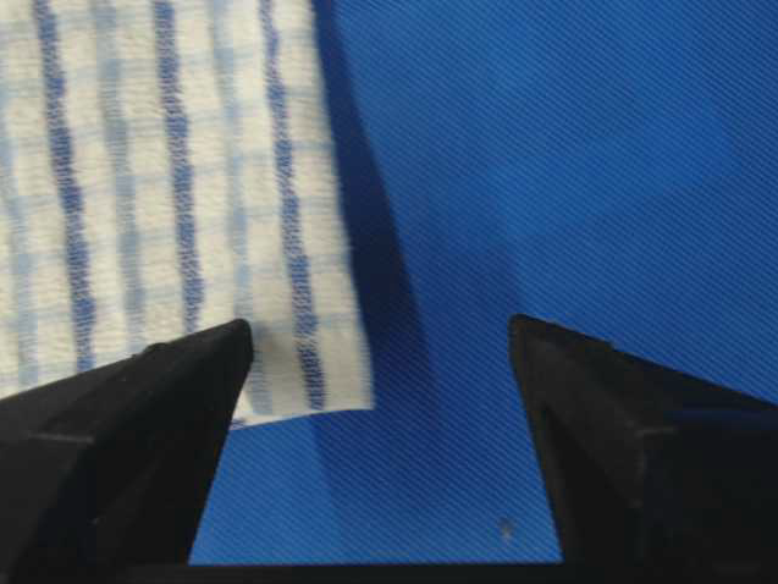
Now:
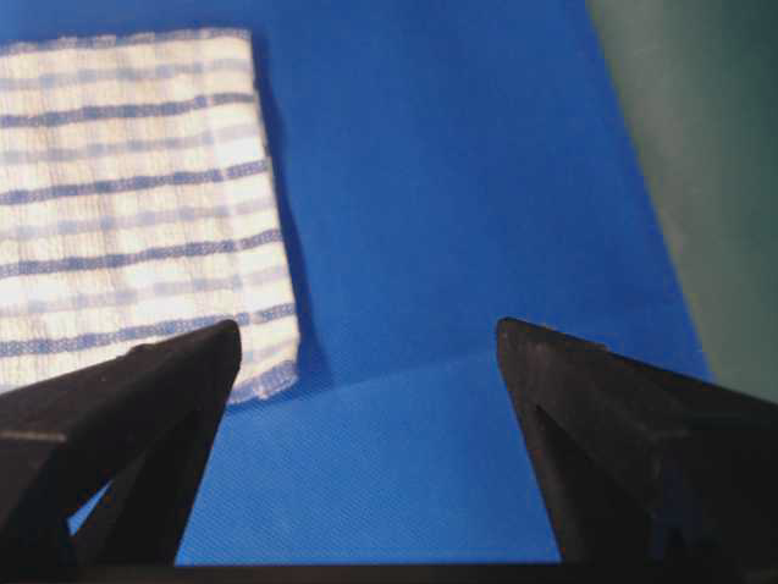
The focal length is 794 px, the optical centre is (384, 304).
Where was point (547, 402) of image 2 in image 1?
on the gripper
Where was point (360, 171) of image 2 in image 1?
out of view
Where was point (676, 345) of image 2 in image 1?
out of view
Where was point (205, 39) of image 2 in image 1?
out of view
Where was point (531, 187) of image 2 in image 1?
out of view
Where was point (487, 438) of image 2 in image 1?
out of view
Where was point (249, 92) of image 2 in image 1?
out of view
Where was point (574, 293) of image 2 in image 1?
out of view
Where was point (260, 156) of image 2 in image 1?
out of view
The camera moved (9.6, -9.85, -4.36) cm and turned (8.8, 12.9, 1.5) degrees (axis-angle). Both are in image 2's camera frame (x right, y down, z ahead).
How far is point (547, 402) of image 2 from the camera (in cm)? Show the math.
In image 1: it moves with the camera, so can't triangulate
Depth by eye: about 12.8 cm
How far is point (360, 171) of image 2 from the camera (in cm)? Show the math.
In image 1: out of view, so can't triangulate
Depth by eye: about 30.2 cm
